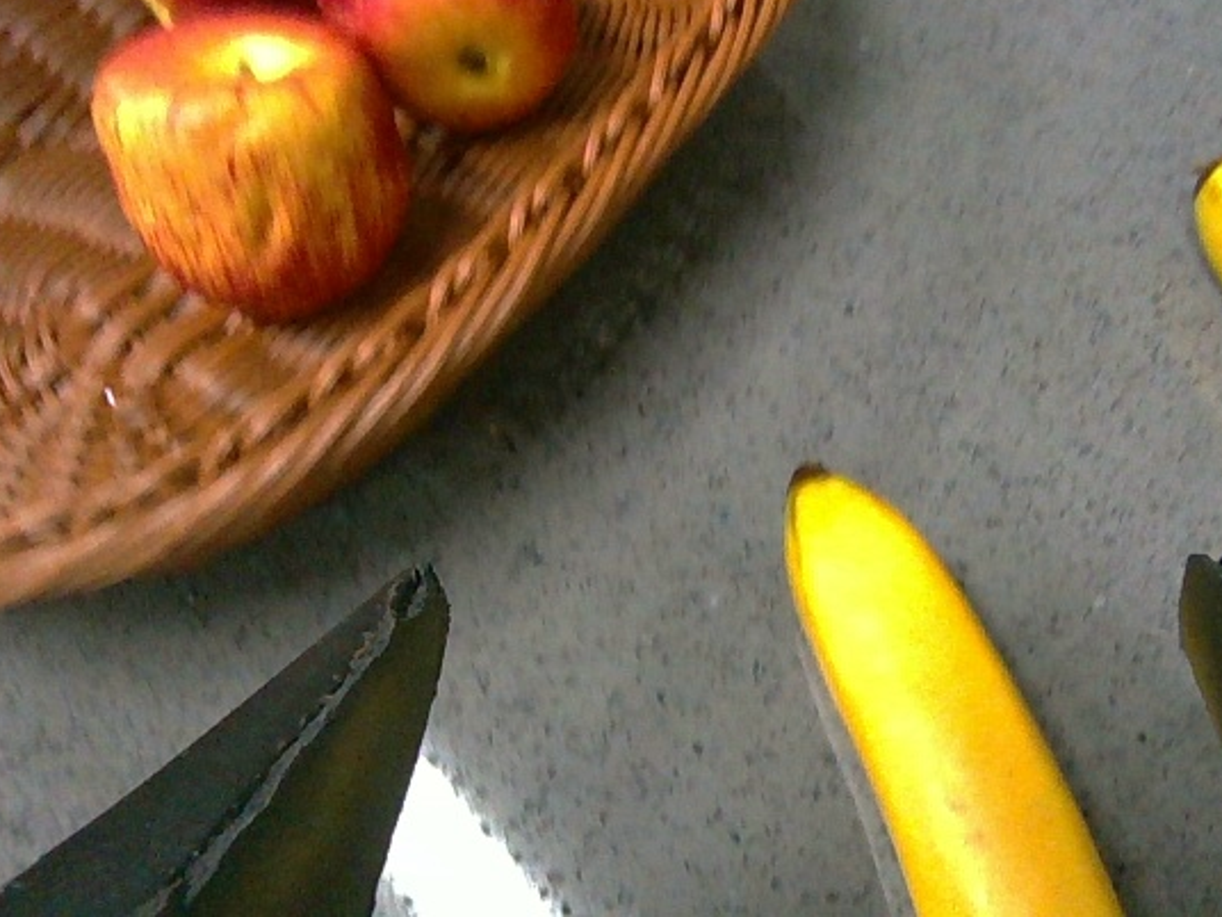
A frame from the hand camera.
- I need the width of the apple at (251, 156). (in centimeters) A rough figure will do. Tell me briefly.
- The apple at (251, 156) is approximately 6 centimeters in width.
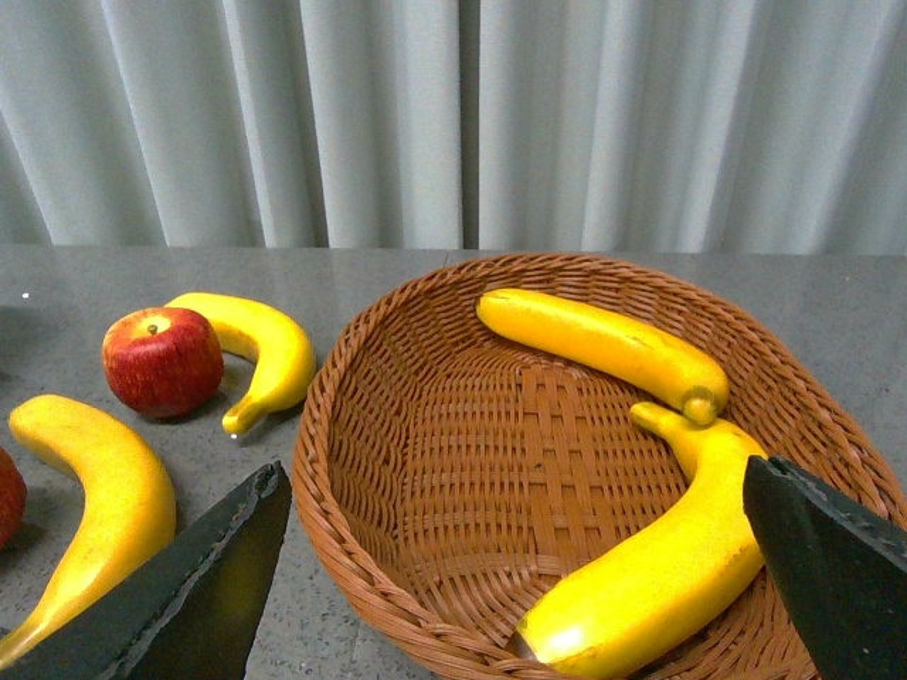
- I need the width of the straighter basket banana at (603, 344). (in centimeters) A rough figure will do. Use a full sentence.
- The straighter basket banana at (603, 344) is approximately 4 centimeters in width.
